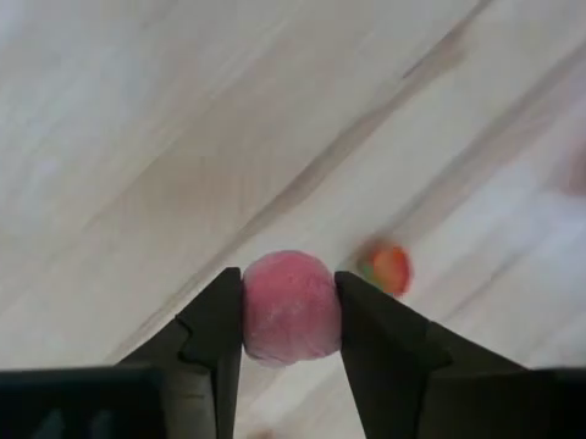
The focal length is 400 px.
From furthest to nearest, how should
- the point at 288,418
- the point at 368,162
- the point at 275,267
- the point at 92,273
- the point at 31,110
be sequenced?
1. the point at 288,418
2. the point at 368,162
3. the point at 92,273
4. the point at 31,110
5. the point at 275,267

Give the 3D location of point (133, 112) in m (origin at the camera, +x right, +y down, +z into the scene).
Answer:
(-0.060, -0.040, 0.144)

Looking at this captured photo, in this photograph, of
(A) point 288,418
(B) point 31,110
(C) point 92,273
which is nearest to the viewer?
(B) point 31,110

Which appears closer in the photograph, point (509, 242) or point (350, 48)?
point (350, 48)

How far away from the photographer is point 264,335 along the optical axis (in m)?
0.088

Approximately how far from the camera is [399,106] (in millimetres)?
174

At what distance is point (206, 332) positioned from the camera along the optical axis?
70 mm

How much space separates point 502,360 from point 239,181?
4.74 inches

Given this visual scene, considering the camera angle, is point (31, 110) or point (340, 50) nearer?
point (31, 110)

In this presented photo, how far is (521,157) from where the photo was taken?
0.201m

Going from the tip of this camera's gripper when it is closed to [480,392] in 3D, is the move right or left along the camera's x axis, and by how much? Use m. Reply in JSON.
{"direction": "right", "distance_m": 0.022}

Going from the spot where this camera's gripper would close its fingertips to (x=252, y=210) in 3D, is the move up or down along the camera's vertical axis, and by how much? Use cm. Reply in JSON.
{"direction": "up", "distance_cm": 2.4}

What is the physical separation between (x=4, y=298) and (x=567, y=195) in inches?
10.69

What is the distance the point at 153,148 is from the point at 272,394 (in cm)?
13.7

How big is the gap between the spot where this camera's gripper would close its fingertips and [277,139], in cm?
7.6

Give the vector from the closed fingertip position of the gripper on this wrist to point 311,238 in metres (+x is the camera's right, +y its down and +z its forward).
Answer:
(0.008, -0.012, 0.072)

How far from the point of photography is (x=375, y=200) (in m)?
0.185

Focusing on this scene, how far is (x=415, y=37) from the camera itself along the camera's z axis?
0.548 feet

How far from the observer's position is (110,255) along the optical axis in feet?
0.518

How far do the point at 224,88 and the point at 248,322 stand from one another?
0.098m

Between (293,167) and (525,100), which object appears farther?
(525,100)

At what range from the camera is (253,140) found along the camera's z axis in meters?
0.161

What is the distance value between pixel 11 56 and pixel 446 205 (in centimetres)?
19.0

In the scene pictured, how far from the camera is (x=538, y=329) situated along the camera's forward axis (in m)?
0.242

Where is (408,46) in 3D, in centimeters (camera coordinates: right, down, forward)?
(4.7, -7.1, 16.7)

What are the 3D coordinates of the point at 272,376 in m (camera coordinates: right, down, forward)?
(-0.011, 0.080, 0.200)

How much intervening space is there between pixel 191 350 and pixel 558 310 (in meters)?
0.249
